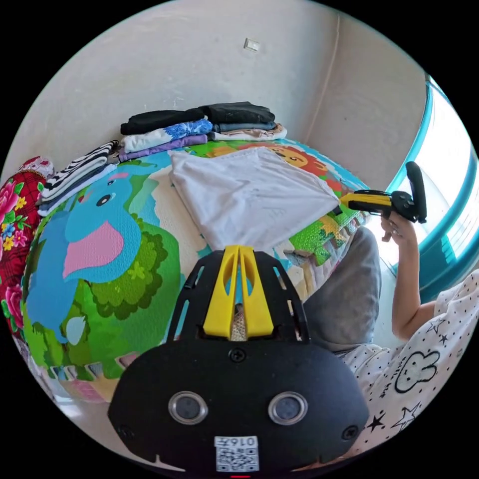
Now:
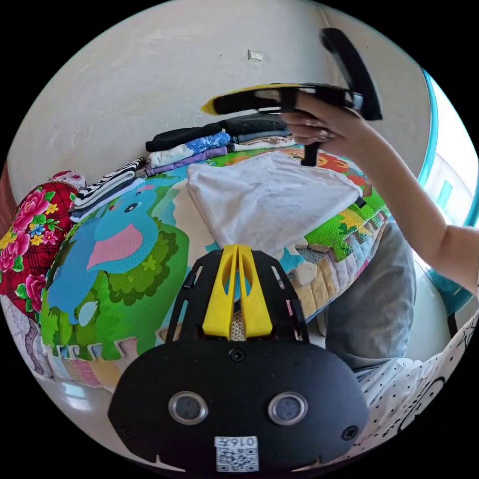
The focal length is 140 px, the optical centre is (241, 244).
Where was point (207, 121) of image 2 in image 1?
[189, 106]
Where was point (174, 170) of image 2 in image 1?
[150, 156]
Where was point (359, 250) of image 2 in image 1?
[334, 253]
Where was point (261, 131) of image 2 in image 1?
[244, 122]
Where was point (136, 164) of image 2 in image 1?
[108, 149]
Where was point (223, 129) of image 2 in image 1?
[205, 117]
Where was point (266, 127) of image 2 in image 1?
[250, 119]
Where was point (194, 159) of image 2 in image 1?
[171, 145]
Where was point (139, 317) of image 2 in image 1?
[138, 331]
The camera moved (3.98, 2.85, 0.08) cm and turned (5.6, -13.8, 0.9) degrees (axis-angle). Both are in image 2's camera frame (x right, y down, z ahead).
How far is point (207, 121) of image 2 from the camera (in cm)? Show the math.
Same point in image 1: (189, 106)
Lens distortion: too large to triangulate
Depth by eye ≈ 70.1 cm
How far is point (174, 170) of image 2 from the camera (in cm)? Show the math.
Same point in image 1: (150, 156)
Lens distortion: too large to triangulate
Depth by eye ≈ 50.8 cm
